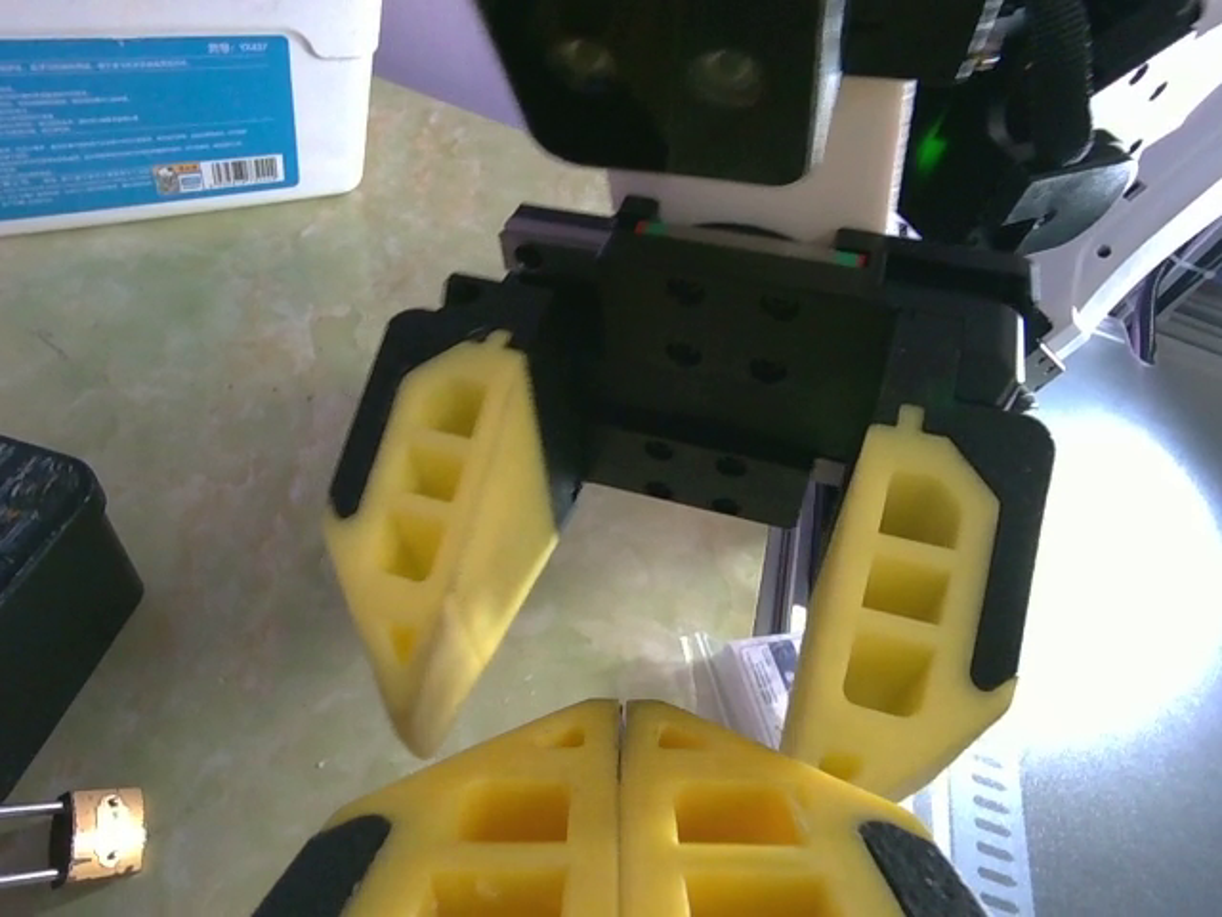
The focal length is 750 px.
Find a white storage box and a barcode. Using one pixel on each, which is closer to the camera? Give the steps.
White storage box: pixel (142, 106), depth ~ 40.3 cm
Barcode: pixel (222, 172), depth ~ 45.7 cm
Comparison: 40.3 < 45.7
Closer to the camera: white storage box
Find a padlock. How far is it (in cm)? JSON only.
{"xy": [100, 835], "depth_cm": 25.7}
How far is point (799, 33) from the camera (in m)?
0.080
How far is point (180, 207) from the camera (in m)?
0.462
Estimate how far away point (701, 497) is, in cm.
16.9
